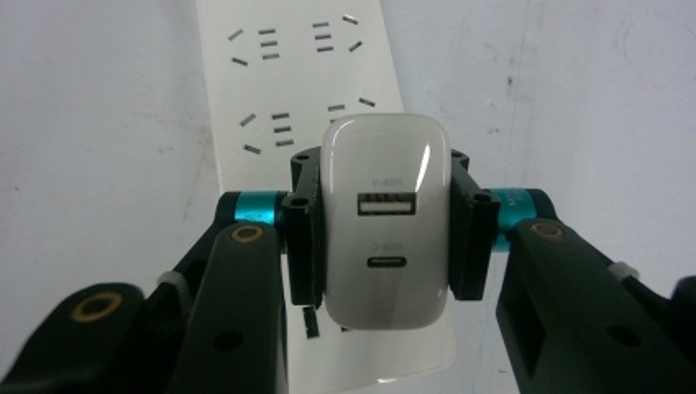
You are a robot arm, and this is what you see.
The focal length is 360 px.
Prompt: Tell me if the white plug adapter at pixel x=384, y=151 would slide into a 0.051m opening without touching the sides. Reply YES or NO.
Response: YES

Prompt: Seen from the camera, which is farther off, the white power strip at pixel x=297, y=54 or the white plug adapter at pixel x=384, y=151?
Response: The white power strip sits farther back.

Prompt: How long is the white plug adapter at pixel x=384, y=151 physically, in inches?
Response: It measures roughly 2.3in.

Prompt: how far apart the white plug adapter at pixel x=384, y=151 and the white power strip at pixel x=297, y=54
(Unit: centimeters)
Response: They're about 9.3cm apart.

